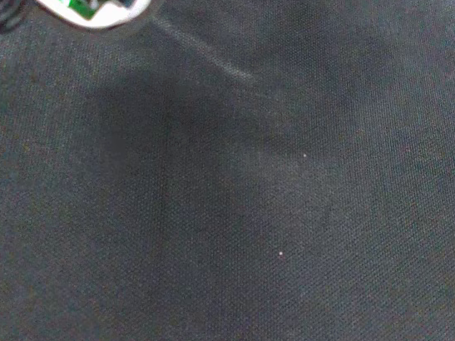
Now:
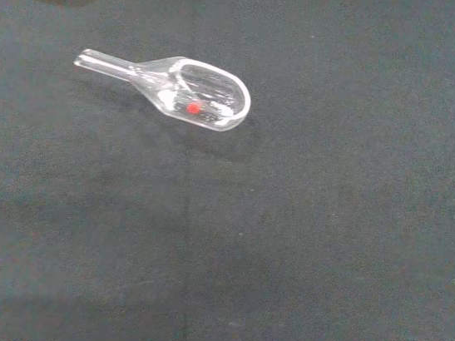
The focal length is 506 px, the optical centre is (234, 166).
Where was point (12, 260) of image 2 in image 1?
out of view
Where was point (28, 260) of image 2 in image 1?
out of view
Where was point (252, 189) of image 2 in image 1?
[297, 150]
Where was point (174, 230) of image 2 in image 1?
[131, 233]
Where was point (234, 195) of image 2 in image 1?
[262, 162]
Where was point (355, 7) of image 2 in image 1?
out of view
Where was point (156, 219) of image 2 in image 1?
[94, 205]
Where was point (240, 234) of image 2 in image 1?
[273, 247]
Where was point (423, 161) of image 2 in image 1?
out of view
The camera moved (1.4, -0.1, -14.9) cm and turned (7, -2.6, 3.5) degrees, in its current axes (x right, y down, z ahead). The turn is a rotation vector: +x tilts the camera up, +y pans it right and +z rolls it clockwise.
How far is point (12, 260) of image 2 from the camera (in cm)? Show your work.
In image 1: out of view, so can't triangulate
Depth by eye ≈ 25.6 cm
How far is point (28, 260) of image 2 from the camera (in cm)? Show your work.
In image 1: out of view, so can't triangulate
Depth by eye ≈ 25.7 cm
